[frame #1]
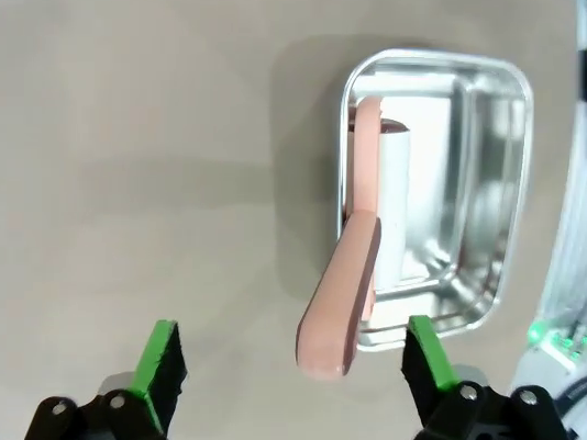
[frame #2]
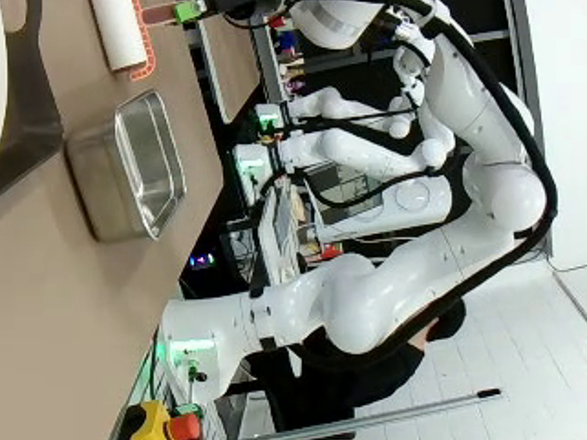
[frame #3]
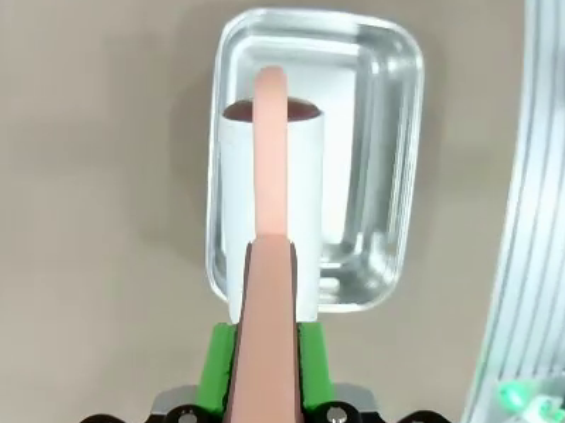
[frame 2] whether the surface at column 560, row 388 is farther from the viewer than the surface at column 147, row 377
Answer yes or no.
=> Yes.
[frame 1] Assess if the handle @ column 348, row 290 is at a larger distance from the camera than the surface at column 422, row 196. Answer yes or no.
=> No.
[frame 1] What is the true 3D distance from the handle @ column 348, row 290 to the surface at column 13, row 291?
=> 0.249 m
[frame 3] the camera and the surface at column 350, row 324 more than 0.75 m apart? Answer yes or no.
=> No.
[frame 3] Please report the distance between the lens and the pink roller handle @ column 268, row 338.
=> Roughly 0.127 m.
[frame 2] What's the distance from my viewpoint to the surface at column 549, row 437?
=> It's about 3.407 m away.
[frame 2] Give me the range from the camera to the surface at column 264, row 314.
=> The camera is 1.122 m from the surface at column 264, row 314.
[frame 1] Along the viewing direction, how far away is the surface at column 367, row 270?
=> The surface at column 367, row 270 sits about 0.176 m away.
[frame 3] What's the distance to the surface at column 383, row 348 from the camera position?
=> 0.408 m.
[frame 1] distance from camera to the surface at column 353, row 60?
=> Roughly 0.240 m from the viewpoint.
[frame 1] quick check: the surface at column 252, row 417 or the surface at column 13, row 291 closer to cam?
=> The surface at column 13, row 291 is nearer the lens.
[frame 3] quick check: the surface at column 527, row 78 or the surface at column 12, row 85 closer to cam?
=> the surface at column 12, row 85
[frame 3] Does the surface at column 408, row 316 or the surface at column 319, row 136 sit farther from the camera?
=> The farther one is the surface at column 408, row 316.
